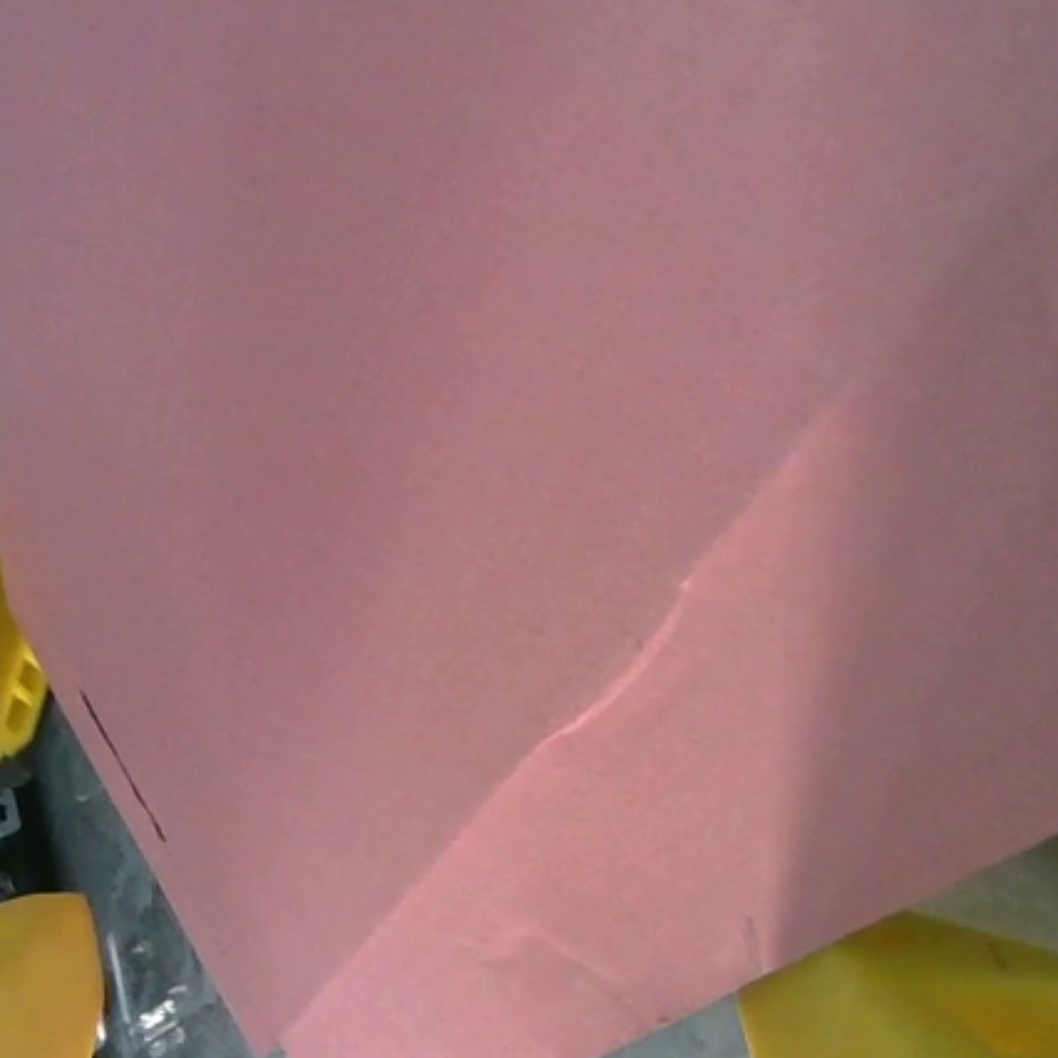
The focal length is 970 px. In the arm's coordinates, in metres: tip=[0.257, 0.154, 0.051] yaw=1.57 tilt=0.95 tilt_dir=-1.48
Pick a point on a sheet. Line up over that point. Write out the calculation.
Sheet: at (505, 470)
Spot straight below the gripper: (587, 833)
Error right in the picture ≈ -0.019 m
Error up in the picture ≈ 0.036 m
Picture right, in the arm's axes = (cos(yaw), sin(yaw)) = (cos(1.57), sin(1.57)) = (0.001, 1.000)
Picture up, in the arm's axes = (-sin(yaw), cos(yaw)) = (-1.000, 0.001)
Move = error right × picture right + error up × picture up = -0.019 × (0.001, 1.000) + 0.036 × (-1.000, 0.001) = (-0.036, -0.019) m
New position = tip + move = (0.257, 0.154) + (-0.036, -0.019) = (0.221, 0.135) m
Length of the move = √((-0.036)² + (-0.019)²) = 0.041 m
Lined up already (within 0.02 m)? 0.041 ≥ 0.02, so no
